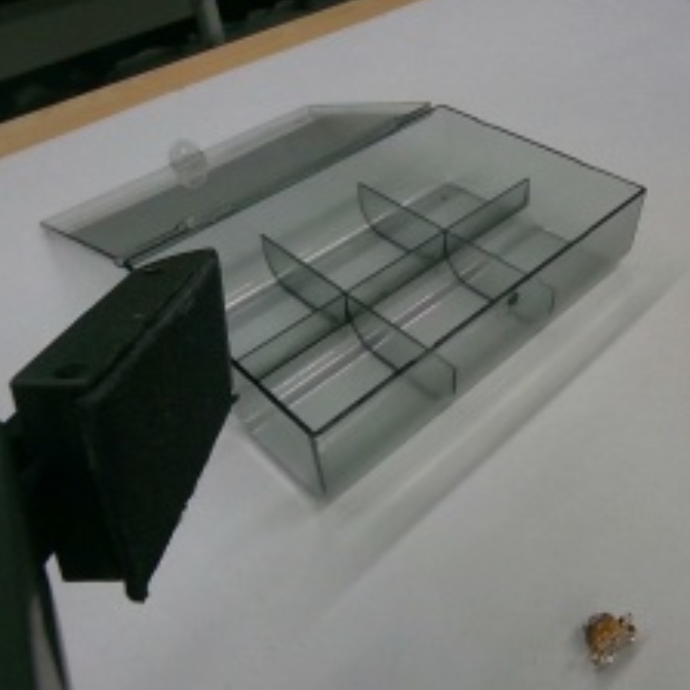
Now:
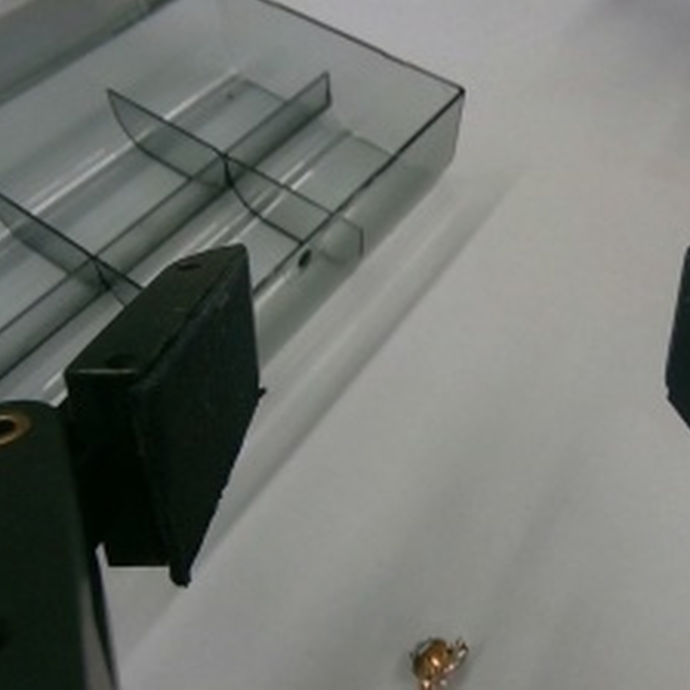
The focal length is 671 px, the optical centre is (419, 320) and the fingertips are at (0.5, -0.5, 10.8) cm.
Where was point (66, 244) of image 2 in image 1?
[325, 285]
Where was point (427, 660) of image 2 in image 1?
[598, 632]
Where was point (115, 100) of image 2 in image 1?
[363, 191]
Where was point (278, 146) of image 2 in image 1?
[482, 233]
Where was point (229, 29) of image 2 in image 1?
[450, 148]
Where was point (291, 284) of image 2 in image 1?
[487, 332]
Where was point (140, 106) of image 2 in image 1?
[382, 195]
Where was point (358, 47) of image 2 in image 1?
[558, 157]
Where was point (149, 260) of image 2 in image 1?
[382, 304]
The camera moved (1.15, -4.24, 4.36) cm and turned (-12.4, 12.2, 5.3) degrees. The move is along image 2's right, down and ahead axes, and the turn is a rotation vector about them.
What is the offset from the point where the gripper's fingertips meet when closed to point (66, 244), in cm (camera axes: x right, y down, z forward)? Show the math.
Same point in image 1: (325, 285)
Lens distortion: small
Without the rotation = (325, 285) rotated by (12.4, -12.2, -5.3) degrees = (156, 146)
Disparity in y = 146 - 244 = -98 px
Pixels from centre = 146 - 320 = -174 px
Depth = (focal length · move down - pixels from centre · move ahead) / disparity = (671 · (-4.24) - (-174) · 4.36) / (-98) = (-2845.04 - (-758.64)) / (-98) = -2086.4 / (-98) = 21.3 cm
Right of the camera = (x - centre x) · depth / focal length = (66 - 419) · 21.3 / 671 = -11.2 cm
Down from the camera = (y - centre y) · depth / focal length = (244 - 320) · 21.3 / 671 = -2.4 cm
Offset = (right, down, depth) - fingertips = (-11.2, -2.4, 21.3) - (0.5, -0.5, 10.8) = (-11.7, -1.9, 10.5) cm
Would the fingertips close on that exact spot? no
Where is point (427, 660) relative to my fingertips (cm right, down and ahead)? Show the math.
Same point in image 1: (598, 632)
Lens distortion: small
Without the rotation = (598, 632) rotated by (12.4, -12.2, -5.3) degrees = (462, 452)
Disparity in y = 452 - 660 = -208 px
Pixels from centre = 452 - 320 = 132 px
Depth = (focal length · move down - pixels from centre · move ahead) / disparity = (671 · (-4.24) - 132 · 4.36) / (-208) = (-2845.04 - 575.52) / (-208) = -3420.56 / (-208) = 16.4 cm
Right of the camera = (x - centre x) · depth / focal length = (427 - 419) · 16.4 / 671 = 0.2 cm
Down from the camera = (y - centre y) · depth / focal length = (660 - 320) · 16.4 / 671 = 8.3 cm
Offset = (right, down, depth) - fingertips = (0.2, 8.3, 16.4) - (0.5, -0.5, 10.8) = (-0.3, 8.8, 5.6) cm
Would the fingertips close on that exact spot? no
